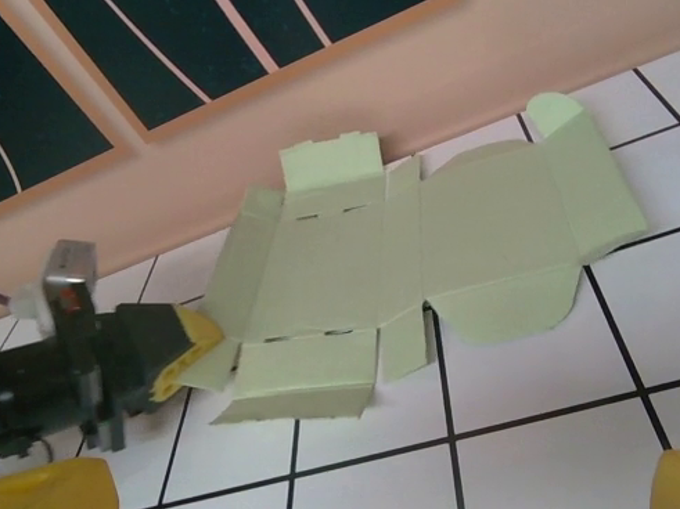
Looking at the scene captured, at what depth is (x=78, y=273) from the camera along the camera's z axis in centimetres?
35.8

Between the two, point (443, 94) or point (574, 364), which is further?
point (443, 94)

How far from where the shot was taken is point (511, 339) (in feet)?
1.04

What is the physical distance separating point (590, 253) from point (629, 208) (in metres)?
0.04

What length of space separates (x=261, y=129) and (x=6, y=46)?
231mm

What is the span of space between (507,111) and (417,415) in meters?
0.32

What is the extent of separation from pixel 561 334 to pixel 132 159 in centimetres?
45.5

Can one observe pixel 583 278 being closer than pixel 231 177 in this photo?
Yes

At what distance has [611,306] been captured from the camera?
303mm

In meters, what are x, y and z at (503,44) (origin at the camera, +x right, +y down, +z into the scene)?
(0.143, -0.183, 0.479)

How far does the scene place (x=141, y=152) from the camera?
1.864 ft

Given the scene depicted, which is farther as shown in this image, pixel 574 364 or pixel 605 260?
pixel 605 260

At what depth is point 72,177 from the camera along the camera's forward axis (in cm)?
59.1

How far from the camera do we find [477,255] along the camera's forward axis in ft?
1.26

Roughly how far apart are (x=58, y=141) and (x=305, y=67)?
0.26 m

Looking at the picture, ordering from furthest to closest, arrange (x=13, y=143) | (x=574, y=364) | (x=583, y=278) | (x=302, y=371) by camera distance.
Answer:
(x=13, y=143) > (x=302, y=371) > (x=583, y=278) > (x=574, y=364)

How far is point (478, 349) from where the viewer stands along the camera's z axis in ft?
1.07

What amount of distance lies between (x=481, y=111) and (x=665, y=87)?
15.5 centimetres

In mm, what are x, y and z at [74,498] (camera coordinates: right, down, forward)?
(-40, 37, 83)

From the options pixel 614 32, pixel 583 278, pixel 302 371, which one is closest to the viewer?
pixel 583 278

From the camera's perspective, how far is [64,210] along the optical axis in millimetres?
618

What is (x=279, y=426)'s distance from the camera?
35.4cm

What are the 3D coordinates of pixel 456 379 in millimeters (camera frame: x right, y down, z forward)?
(69, 74, 317)
